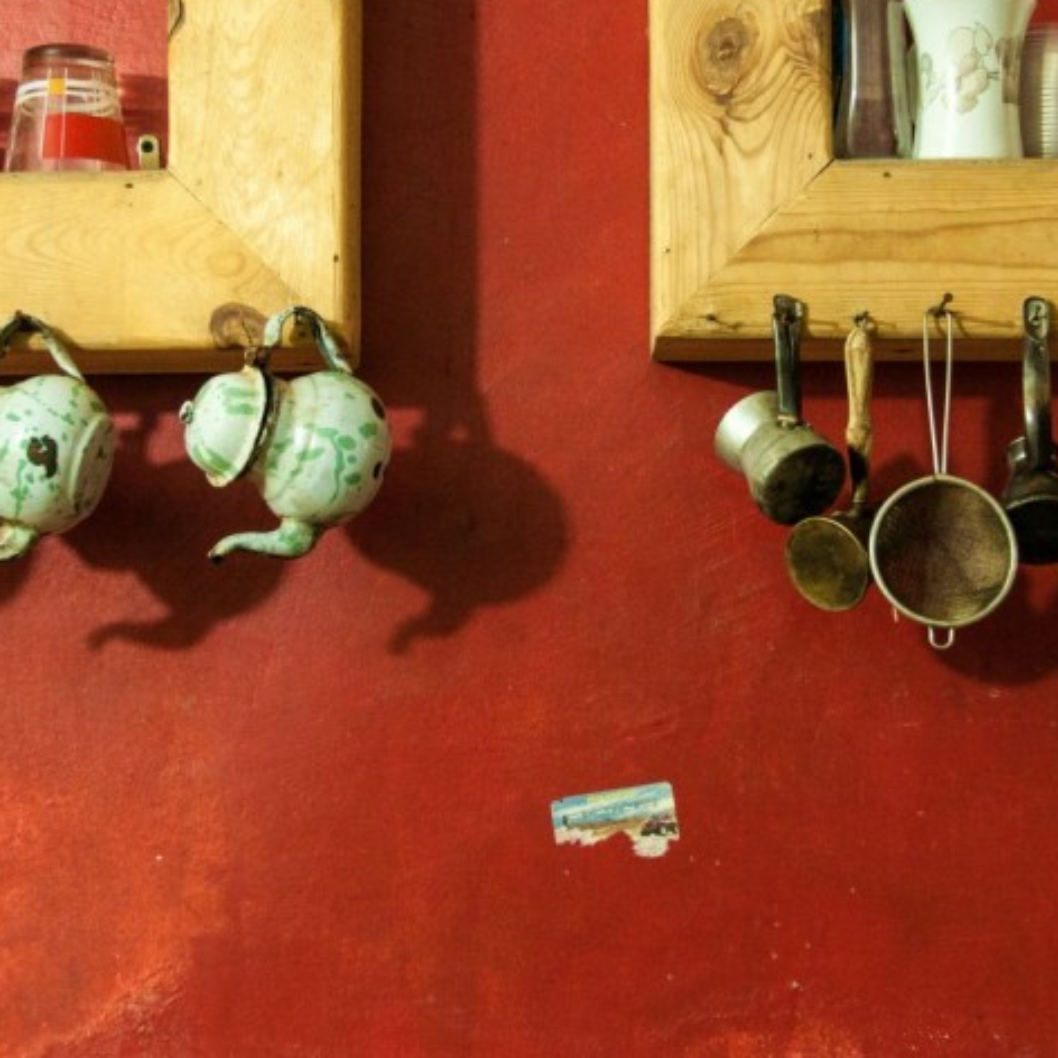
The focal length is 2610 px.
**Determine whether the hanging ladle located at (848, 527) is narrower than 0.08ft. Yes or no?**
No.

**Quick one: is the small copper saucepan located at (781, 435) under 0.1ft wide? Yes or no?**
No.

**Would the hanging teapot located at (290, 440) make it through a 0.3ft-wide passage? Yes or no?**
No.

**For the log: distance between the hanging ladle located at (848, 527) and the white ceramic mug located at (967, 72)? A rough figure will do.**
1ft.

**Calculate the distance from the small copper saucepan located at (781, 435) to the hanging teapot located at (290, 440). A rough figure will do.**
1ft.

